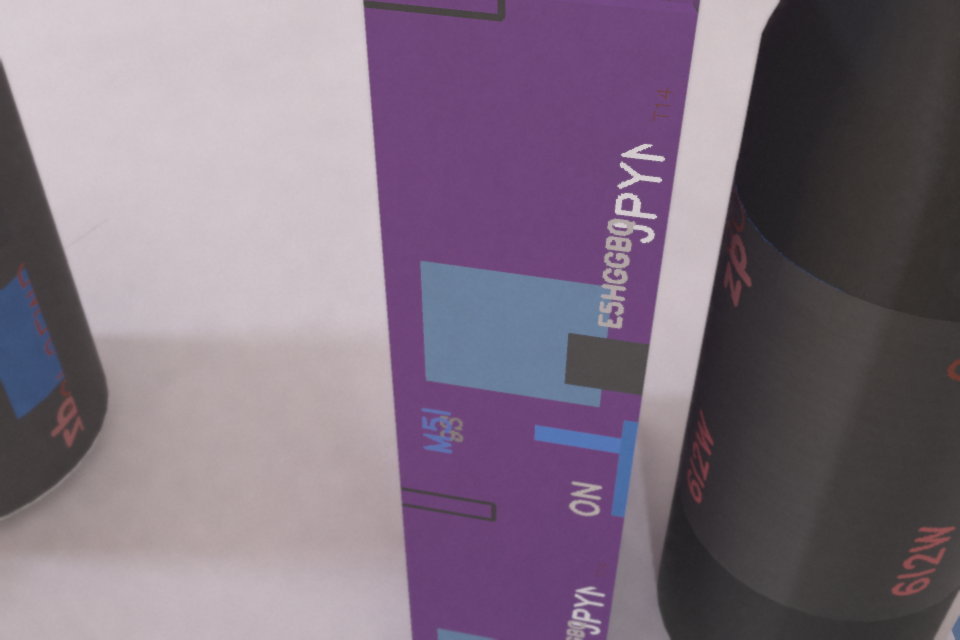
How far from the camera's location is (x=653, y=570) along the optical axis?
0.26 meters

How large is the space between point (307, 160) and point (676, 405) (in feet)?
0.53

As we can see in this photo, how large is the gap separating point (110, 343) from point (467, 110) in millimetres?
209

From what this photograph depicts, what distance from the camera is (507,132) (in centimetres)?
13.8

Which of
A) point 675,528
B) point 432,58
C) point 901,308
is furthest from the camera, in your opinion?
point 675,528

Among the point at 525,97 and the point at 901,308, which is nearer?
the point at 525,97

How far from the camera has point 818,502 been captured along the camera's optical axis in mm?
185

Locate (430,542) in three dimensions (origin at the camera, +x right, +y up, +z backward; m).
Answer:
(-0.009, -0.040, -0.200)

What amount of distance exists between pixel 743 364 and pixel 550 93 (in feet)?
0.23

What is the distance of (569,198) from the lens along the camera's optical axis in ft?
0.47

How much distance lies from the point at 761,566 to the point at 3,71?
0.597ft

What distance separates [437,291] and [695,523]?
3.46 inches

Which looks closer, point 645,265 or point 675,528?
point 645,265

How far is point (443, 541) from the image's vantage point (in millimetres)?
199

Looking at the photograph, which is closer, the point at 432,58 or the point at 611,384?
the point at 432,58

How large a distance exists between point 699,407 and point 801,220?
0.187 ft

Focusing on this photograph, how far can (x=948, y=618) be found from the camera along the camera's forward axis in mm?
250

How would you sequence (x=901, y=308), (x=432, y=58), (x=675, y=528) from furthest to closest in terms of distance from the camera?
(x=675, y=528)
(x=901, y=308)
(x=432, y=58)

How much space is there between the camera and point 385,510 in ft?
0.89

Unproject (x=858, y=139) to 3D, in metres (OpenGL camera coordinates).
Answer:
(0.049, 0.023, -0.144)

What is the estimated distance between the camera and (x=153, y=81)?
1.378 feet

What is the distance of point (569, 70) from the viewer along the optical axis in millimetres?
130

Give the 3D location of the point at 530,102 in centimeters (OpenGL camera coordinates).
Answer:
(0.6, 2.6, -13.4)
